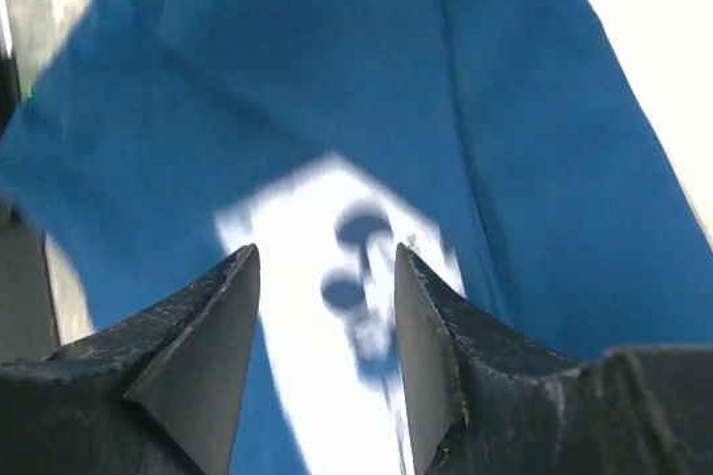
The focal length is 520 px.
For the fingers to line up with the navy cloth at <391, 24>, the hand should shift 2.5cm to the right.
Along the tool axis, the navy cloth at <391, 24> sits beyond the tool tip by 12.4cm.
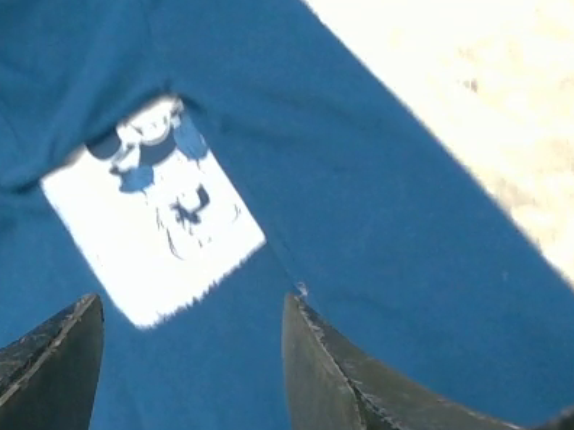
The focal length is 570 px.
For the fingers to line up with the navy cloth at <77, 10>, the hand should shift 8.5cm to the left.
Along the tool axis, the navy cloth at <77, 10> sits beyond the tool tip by 27.7cm.
